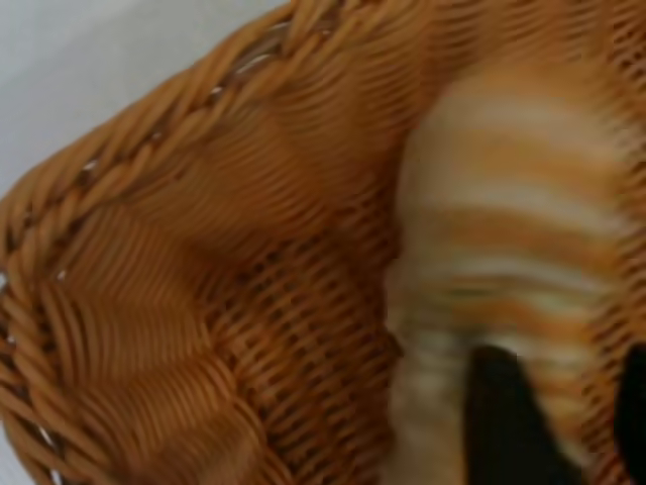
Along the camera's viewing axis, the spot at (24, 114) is 0.20 meters out.
